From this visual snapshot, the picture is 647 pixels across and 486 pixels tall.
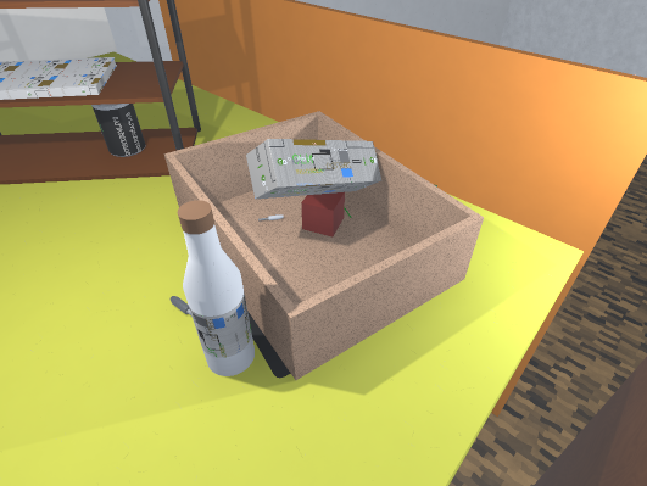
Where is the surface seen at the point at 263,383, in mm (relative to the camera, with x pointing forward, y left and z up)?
(509, 72, -169)

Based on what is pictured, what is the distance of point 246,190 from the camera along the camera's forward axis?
79.9 cm

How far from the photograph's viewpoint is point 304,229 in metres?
0.720

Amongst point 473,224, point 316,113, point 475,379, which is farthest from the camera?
point 316,113

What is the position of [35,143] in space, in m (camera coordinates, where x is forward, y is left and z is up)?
(0.935, 0.632, 0.220)

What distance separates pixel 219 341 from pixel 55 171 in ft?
2.034

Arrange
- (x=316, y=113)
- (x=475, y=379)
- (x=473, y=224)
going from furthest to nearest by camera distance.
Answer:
(x=316, y=113) > (x=473, y=224) > (x=475, y=379)

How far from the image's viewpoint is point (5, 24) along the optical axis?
119.1 cm

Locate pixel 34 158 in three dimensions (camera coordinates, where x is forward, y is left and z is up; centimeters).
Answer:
(88.4, 59.9, 17.5)

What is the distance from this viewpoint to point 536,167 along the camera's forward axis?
883 mm

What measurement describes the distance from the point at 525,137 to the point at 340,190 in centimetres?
45.7

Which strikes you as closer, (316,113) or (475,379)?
(475,379)

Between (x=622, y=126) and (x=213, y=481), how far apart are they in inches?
33.50

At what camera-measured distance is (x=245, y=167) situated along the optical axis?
0.768m

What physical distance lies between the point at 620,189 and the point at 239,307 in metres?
0.767

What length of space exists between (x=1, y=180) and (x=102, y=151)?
0.187 m

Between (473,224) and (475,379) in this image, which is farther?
(473,224)

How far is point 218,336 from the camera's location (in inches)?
18.25

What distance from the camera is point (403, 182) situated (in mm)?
652

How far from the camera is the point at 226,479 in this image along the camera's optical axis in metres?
0.430

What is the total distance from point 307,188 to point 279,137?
0.702 feet

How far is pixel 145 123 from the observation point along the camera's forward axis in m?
1.027
